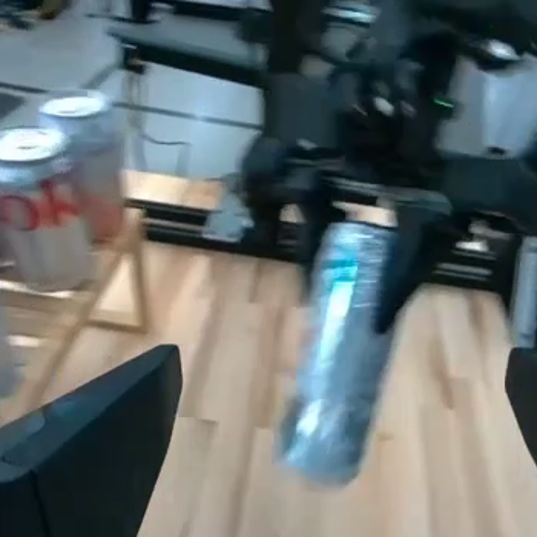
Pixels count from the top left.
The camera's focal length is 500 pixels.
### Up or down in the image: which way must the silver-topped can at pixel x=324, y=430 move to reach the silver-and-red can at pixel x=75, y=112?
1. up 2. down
1

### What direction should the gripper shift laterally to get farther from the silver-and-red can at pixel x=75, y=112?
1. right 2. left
1

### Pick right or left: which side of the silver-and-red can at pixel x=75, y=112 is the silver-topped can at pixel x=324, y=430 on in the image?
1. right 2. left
1

